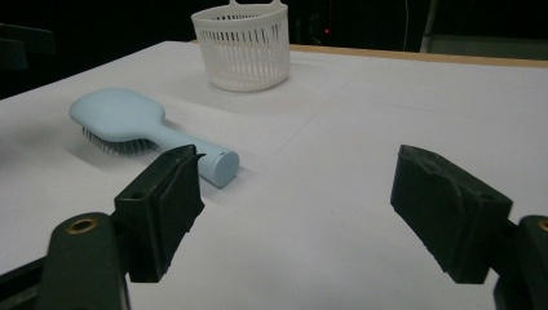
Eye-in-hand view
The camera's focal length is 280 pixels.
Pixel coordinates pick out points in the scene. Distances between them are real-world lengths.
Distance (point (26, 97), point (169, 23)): 113.4 cm
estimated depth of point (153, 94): 41.4 cm
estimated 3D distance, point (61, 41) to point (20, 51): 105.7 cm
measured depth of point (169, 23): 143.0 cm
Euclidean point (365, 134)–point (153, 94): 31.0 cm
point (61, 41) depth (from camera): 105.2 cm
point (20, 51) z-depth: 23.9 cm
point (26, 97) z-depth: 46.1 cm
